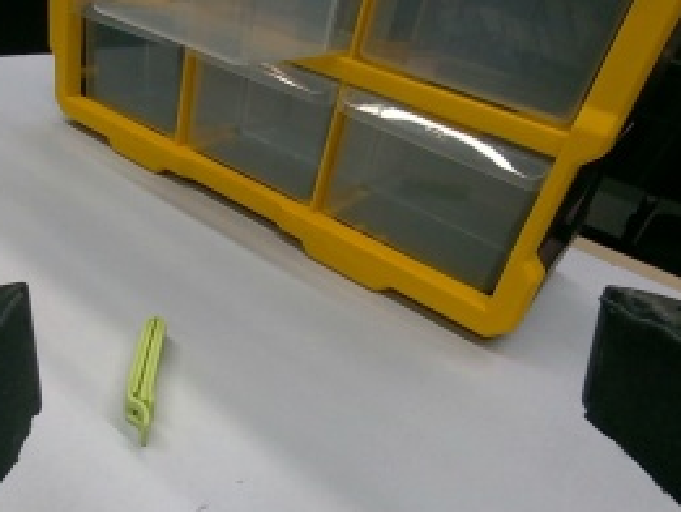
1. Can the camera see the clip right now? (yes/no)
yes
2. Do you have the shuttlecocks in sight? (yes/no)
no
3. Checking: how far is point [369, 325] from my camera right now (m)?
roughly 0.319 m
4. Locate the organiser and estimate the distance from the camera (m).
[363, 124], 0.332 m
